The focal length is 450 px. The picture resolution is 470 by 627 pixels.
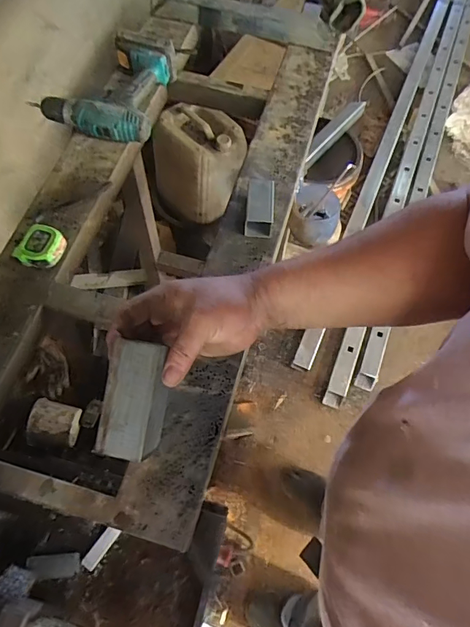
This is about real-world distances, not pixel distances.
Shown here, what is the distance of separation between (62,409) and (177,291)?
1.012m

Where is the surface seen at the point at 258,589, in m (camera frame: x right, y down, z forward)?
(0.060, 0.714, 1.176)

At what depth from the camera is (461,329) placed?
296 millimetres

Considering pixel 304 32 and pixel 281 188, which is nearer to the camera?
pixel 281 188

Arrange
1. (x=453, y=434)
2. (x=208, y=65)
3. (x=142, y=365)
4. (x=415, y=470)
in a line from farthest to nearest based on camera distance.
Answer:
(x=208, y=65) → (x=142, y=365) → (x=415, y=470) → (x=453, y=434)

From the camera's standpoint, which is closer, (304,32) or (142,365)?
(142,365)

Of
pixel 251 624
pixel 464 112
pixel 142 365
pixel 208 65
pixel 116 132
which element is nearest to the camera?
pixel 142 365

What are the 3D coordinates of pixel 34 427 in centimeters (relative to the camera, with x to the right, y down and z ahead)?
(-54.6, 31.1, 123.5)

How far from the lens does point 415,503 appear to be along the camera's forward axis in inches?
11.49

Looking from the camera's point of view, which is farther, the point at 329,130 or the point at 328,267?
the point at 329,130

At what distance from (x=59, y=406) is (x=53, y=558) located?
0.704m

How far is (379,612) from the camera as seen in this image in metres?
0.297

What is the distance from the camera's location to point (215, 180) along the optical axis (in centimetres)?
144.1

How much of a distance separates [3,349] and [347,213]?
1.392 m

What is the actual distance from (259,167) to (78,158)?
30.0cm

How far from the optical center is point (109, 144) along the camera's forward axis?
2.492 ft

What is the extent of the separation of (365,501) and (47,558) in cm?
49.6

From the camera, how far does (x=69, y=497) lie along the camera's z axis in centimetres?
53.5

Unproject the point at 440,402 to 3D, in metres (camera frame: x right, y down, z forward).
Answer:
(0.130, 0.056, 0.287)

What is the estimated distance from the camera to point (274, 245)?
0.698 m

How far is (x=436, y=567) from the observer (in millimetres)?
259

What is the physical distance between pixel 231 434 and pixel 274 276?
37.76 inches

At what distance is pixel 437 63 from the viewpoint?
203.4cm
